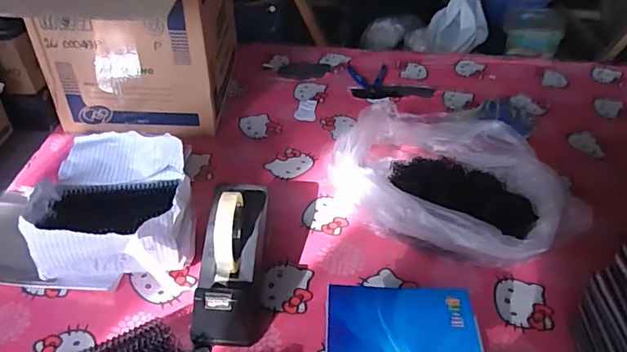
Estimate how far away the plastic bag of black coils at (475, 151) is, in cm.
76.7
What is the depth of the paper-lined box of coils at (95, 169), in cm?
66.7
